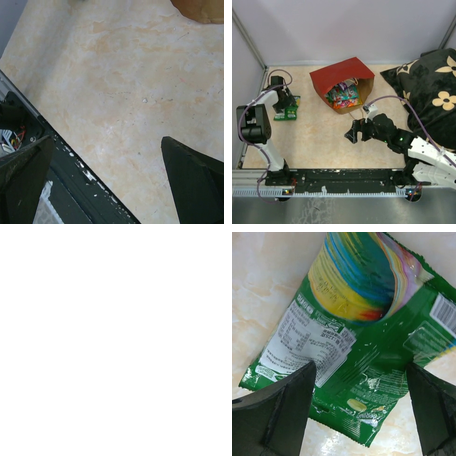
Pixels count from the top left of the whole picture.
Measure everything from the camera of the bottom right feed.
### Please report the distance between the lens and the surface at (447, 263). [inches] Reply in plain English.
Along the camera's viewing axis, the surface at (447, 263) is 5.1 in out.

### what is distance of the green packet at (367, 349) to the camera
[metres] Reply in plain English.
The z-distance from the camera to the green packet at (367, 349) is 0.131 m.

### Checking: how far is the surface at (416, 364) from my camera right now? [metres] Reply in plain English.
The estimated depth of the surface at (416, 364) from the camera is 0.134 m.

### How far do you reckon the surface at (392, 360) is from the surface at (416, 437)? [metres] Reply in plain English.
The real-world distance between the surface at (392, 360) and the surface at (416, 437) is approximately 0.133 m.

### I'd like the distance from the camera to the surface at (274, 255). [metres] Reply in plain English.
The camera is separated from the surface at (274, 255) by 0.134 m.

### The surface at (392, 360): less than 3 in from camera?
No.

